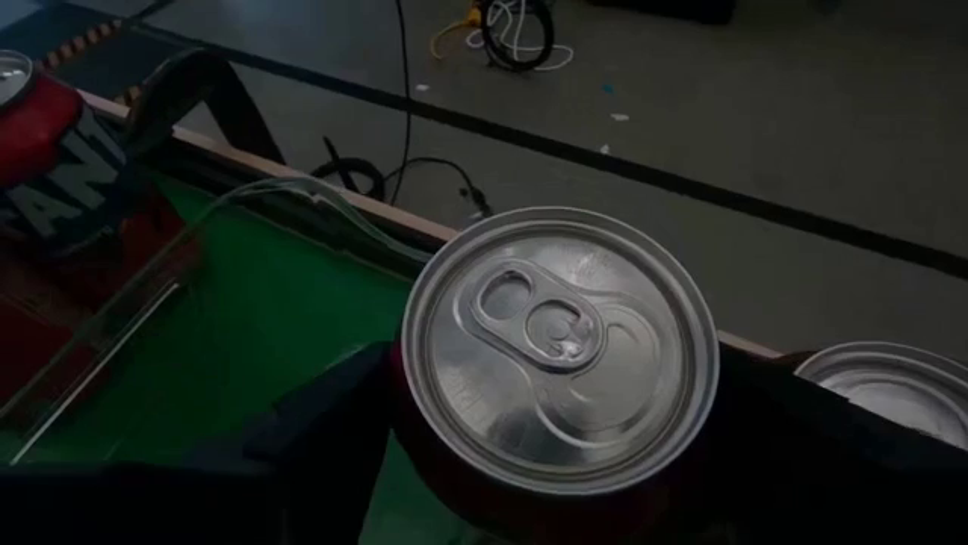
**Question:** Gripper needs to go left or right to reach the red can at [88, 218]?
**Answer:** Left

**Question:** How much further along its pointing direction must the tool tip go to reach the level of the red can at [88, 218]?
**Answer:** 0.116m

